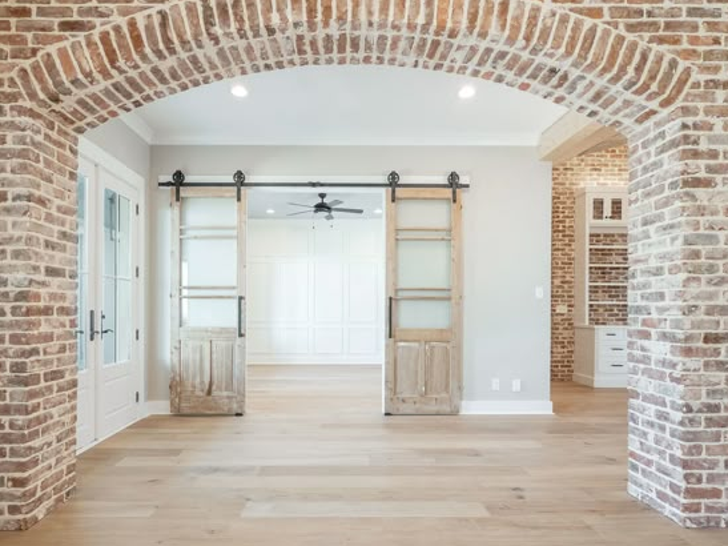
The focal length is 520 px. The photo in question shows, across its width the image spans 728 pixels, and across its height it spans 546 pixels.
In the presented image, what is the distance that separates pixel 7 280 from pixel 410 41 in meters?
2.43

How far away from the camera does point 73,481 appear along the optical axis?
2.92m

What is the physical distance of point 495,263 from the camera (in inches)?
218

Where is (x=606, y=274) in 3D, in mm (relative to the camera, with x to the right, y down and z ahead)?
(3438, 44, 7588)

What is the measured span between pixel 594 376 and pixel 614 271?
157 centimetres

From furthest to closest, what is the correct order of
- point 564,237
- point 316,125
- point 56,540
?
point 564,237
point 316,125
point 56,540

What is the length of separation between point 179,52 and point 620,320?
6922 mm

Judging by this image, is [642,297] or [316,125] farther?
[316,125]

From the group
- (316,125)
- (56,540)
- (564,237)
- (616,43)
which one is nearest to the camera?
(56,540)

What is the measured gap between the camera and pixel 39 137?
2.67 metres

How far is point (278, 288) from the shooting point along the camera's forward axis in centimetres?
980

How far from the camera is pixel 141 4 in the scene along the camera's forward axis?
266cm

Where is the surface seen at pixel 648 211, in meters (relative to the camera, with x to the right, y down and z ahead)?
(1.59, -0.34, 3.02)

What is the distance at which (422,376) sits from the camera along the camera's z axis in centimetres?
534

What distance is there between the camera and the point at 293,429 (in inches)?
183

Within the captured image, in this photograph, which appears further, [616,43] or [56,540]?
[616,43]

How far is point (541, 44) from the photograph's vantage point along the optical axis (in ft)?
9.11

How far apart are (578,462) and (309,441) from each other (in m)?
2.05

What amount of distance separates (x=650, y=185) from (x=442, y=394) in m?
3.01

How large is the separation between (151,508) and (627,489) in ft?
9.18

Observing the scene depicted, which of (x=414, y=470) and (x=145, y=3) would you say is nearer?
(x=145, y=3)

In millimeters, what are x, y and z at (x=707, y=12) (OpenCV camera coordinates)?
(1752, -1325, 2828)

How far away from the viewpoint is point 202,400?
204 inches
